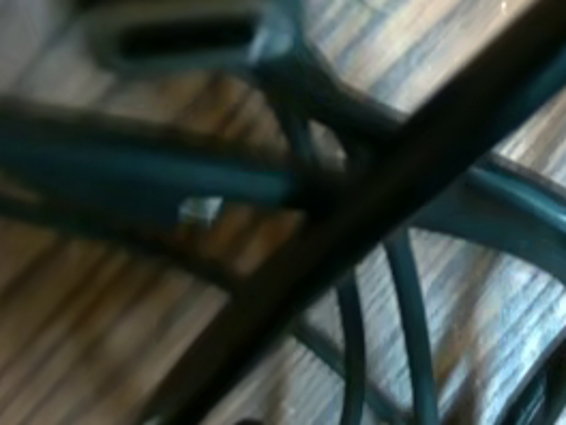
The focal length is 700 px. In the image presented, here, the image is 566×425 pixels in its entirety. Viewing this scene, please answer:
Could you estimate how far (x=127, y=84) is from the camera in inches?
4.77

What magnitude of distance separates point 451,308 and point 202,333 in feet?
0.154

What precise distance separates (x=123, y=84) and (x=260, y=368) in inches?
2.16

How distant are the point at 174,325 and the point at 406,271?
0.043 metres

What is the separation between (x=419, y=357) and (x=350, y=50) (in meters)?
0.059

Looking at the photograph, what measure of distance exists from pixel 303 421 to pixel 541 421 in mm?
51

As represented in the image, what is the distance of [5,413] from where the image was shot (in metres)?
0.130

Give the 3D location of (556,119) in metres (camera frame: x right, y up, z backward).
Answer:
(0.053, 0.018, -0.129)

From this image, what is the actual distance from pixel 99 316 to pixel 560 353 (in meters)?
0.090

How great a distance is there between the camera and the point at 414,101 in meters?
0.126

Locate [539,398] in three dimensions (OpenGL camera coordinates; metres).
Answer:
(0.054, -0.039, -0.139)

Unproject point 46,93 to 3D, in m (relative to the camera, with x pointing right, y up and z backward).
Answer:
(-0.036, 0.019, -0.120)

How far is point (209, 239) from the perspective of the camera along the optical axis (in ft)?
0.417

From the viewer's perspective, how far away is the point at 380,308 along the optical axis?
0.434 ft

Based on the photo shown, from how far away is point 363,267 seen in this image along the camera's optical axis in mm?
130

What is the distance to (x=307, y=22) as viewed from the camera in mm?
120

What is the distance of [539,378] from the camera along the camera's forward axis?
0.139 m

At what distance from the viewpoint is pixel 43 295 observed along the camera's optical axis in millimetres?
126
